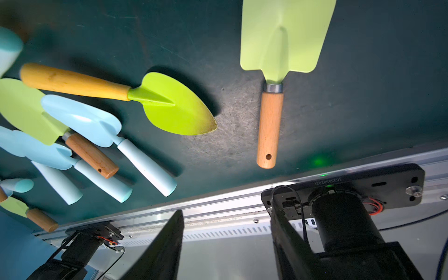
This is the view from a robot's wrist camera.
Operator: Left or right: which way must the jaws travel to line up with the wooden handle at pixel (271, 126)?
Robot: Right
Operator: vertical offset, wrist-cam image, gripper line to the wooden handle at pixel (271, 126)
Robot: Up by 1.7 cm
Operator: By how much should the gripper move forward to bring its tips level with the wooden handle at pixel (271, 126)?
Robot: 9.5 cm
